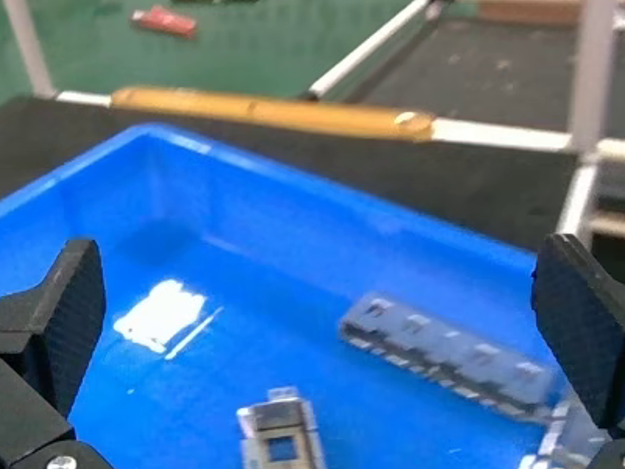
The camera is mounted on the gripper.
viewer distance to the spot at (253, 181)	16.8 in
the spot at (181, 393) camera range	14.4 in
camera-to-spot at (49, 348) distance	4.7 in
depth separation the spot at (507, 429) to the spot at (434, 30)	46.0 in
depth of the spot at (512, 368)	14.6 in
